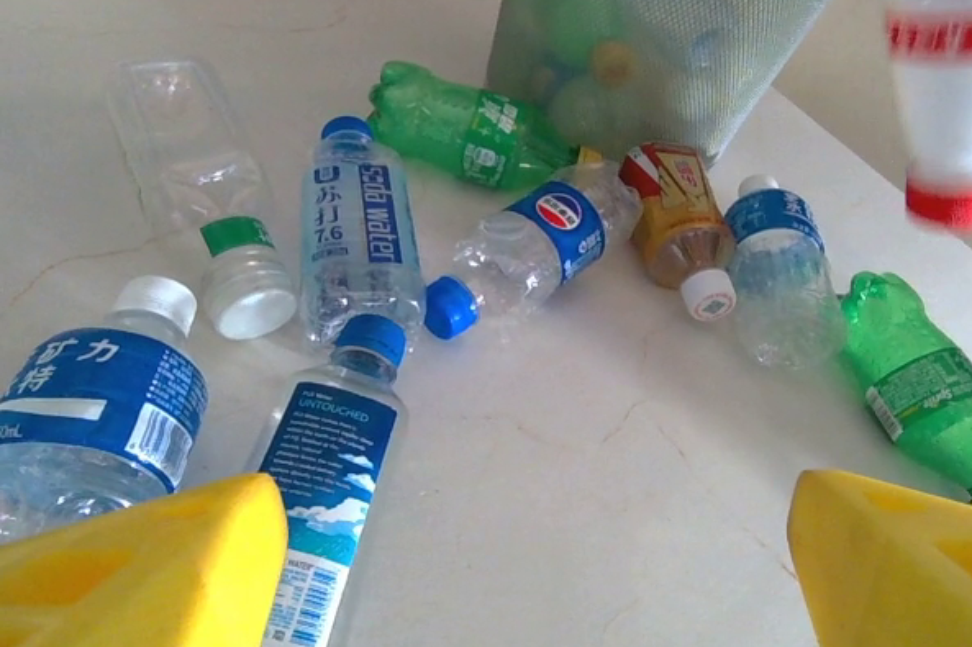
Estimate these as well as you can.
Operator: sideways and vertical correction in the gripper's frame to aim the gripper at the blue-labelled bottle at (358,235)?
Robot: left 8.2 cm; down 4.7 cm
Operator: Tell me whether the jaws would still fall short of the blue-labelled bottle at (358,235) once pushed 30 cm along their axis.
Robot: no
